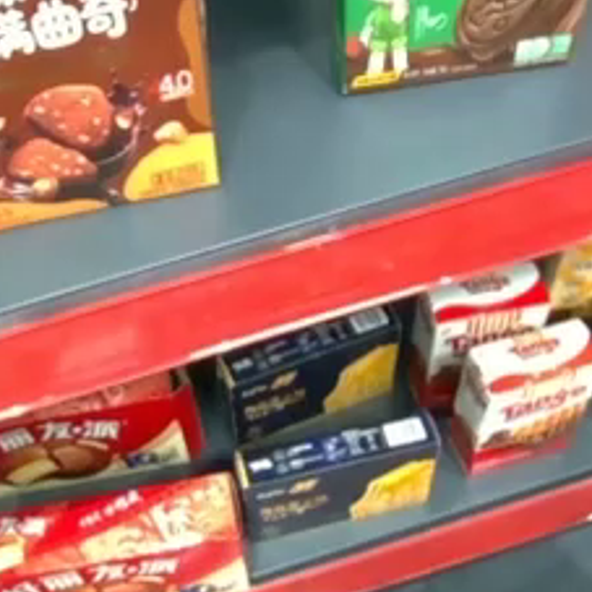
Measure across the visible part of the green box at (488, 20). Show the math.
Physical size: about 11.5 cm
Opposite edges: (340, 20), (580, 20)
Apparent size = 580 - 340 = 240 px
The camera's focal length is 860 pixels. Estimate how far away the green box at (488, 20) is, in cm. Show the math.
Distance from the camera = focal length * physical size / apparent size = 860 * 11.5 / 240 = 41.2 cm
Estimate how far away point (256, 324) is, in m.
0.40
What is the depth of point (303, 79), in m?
0.44
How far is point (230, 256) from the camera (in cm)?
38.2
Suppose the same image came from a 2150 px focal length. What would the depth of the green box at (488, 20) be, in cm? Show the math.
Distance from the camera = focal length * physical size / apparent size = 2150 * 11.5 / 240 = 103.0 cm
